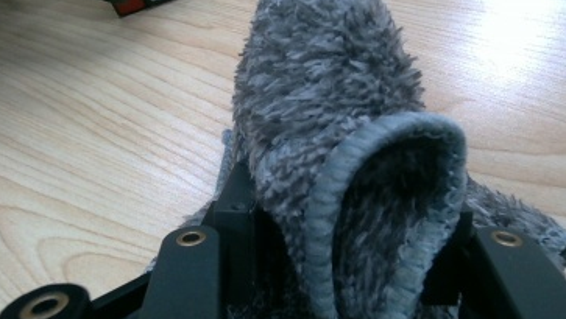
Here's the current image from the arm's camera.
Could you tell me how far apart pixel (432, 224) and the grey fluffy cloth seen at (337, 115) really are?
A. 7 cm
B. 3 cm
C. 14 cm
B
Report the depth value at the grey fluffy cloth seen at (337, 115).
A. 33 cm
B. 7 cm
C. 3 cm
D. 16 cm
B
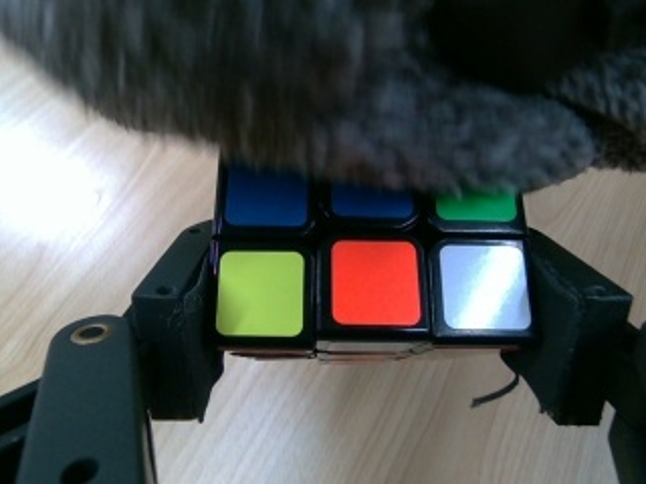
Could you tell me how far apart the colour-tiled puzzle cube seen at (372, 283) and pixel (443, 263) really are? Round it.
1 cm
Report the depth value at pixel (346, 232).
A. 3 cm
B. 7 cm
B
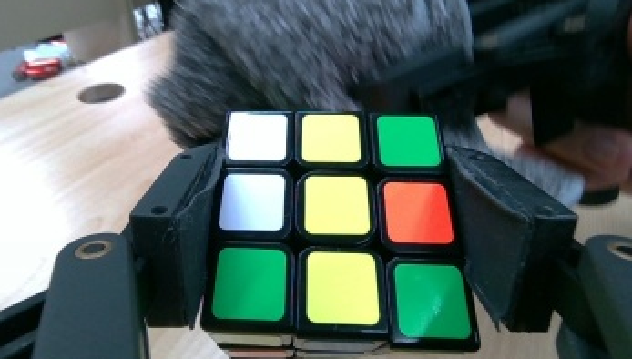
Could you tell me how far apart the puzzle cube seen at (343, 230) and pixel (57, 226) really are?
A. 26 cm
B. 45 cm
A
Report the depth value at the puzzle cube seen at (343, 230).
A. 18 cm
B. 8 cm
B
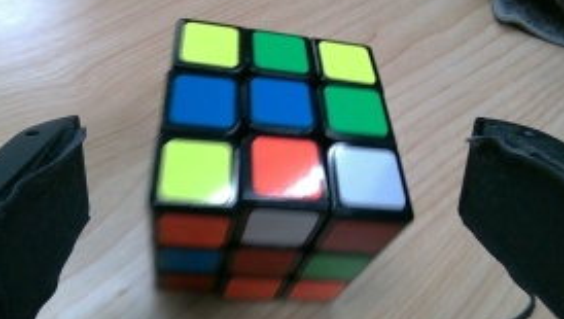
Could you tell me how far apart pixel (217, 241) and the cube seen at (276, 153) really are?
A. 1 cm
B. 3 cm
B
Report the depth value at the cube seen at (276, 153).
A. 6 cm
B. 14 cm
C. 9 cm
C
